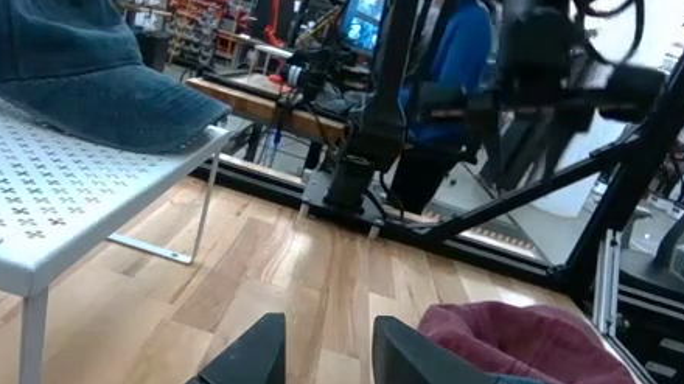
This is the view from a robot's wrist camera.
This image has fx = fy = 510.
Input: What is the depth gap between the gripper fingertips and the blue hat, along the approach direction only? [cm] Number only.
Output: 24.0
Input: For the fingers to point straight at the blue hat, how much horizontal and vertical travel is needed? [cm] Number only. Count right and down as positive.
Output: [-17.4, -8.1]
